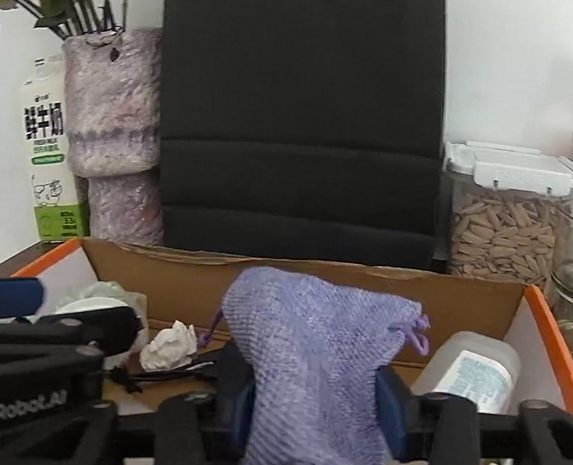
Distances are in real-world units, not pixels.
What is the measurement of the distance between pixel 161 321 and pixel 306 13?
0.264 metres

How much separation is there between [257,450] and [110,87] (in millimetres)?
398

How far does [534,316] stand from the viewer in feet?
0.717

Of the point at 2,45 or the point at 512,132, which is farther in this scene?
the point at 2,45

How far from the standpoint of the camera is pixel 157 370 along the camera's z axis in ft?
0.916

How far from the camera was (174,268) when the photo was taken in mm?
310

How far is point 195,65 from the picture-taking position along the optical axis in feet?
1.233

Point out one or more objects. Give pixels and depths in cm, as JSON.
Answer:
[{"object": "crumpled tissue", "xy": [167, 345], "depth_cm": 28.5}, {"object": "white bottle", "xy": [469, 370], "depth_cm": 17.8}, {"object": "purple pouch", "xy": [319, 345], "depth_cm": 12.8}, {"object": "black bag", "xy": [302, 84], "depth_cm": 34.9}]

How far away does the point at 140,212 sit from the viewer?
1.523ft

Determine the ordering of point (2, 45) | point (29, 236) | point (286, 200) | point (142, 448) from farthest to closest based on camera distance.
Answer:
point (29, 236)
point (2, 45)
point (286, 200)
point (142, 448)

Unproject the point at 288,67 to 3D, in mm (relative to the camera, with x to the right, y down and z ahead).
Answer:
(0, -133, 349)

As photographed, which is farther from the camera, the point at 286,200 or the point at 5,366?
the point at 286,200

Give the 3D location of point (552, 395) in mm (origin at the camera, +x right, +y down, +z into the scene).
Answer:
(119, 72, 168)

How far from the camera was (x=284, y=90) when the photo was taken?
35.6cm

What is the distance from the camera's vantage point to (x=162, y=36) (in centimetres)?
37.7

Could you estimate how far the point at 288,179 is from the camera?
37.8cm

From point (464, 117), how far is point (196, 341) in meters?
0.325
